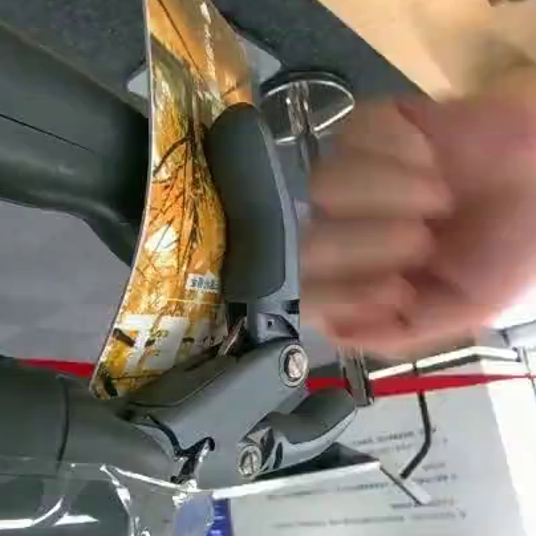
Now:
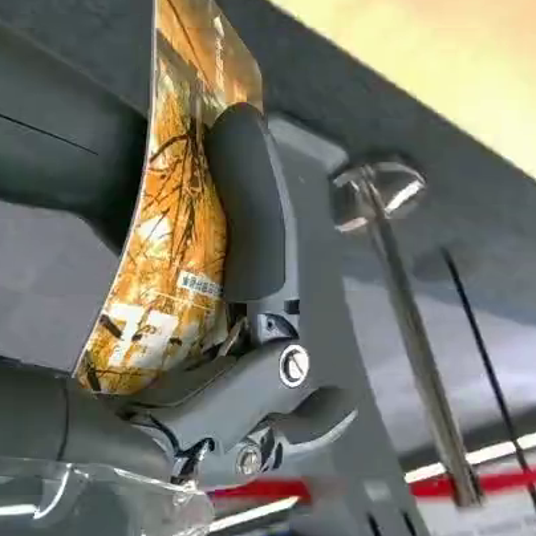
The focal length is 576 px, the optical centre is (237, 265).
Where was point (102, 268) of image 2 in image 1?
hidden
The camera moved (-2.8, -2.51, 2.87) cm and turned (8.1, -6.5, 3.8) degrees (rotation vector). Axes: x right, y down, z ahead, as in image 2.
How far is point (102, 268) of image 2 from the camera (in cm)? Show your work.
Match in image 1: hidden, so can't triangulate
Depth ≈ 187.6 cm
